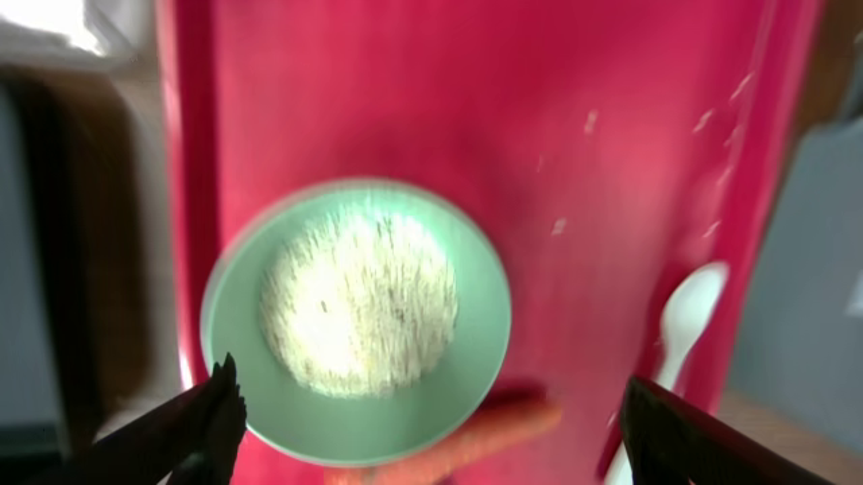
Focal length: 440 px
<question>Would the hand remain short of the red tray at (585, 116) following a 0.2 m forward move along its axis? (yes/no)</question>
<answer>No</answer>
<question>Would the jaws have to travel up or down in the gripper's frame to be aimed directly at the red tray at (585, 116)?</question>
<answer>Up</answer>
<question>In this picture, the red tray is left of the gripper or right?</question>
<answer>right</answer>
